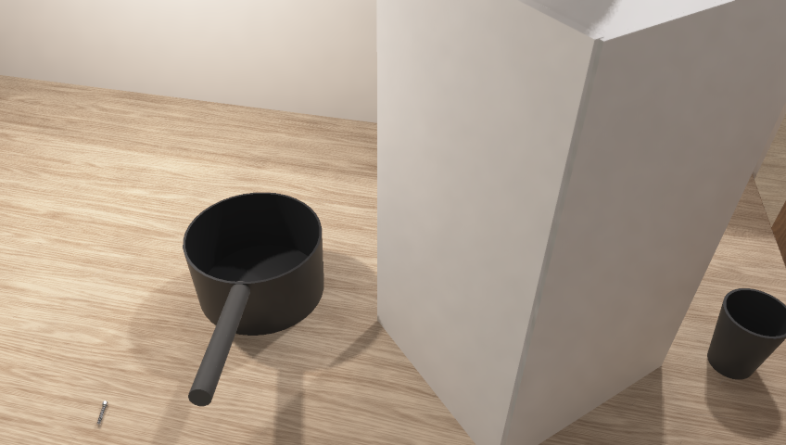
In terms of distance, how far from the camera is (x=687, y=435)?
699 mm

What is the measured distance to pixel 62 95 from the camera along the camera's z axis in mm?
1233

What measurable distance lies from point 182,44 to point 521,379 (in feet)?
2.936

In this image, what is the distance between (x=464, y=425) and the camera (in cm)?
69.5

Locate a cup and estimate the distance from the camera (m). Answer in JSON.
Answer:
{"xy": [742, 345], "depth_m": 0.711}

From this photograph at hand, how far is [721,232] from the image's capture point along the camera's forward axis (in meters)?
0.626

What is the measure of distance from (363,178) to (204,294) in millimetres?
363

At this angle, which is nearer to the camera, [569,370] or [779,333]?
[569,370]

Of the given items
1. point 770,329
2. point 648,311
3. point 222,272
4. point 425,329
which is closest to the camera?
point 648,311

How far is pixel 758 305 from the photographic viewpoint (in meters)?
0.748

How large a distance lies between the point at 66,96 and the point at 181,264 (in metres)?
0.562

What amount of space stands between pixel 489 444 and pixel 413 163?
0.301 meters

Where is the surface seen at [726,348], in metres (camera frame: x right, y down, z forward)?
(0.381, 0.144, 0.733)

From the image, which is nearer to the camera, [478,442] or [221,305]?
[478,442]

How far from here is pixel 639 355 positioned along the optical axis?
70.2cm

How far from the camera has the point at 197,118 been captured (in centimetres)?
117.7

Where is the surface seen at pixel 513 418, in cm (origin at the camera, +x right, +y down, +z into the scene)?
(11.4, 18.5, 60.6)

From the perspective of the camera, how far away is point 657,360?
0.748 meters
